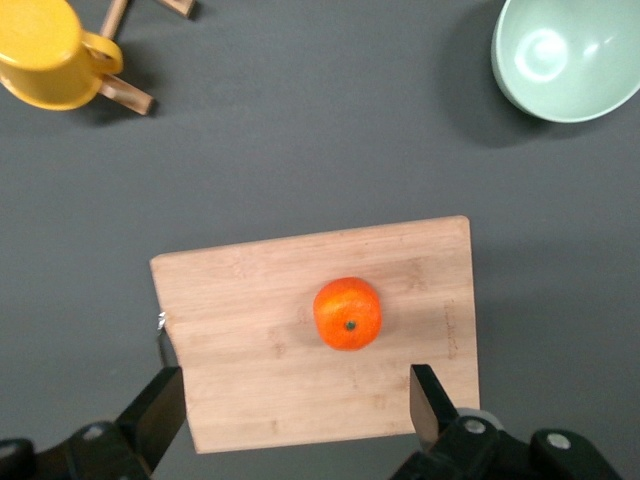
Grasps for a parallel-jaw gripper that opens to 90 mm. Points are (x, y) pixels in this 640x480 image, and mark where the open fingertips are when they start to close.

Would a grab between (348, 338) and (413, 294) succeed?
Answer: No

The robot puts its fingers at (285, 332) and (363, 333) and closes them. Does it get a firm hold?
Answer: No

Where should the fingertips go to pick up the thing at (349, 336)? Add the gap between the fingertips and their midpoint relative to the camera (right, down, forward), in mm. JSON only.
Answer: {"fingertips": [[304, 314], [391, 307]], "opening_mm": 85, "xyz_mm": [24, 66, 382]}

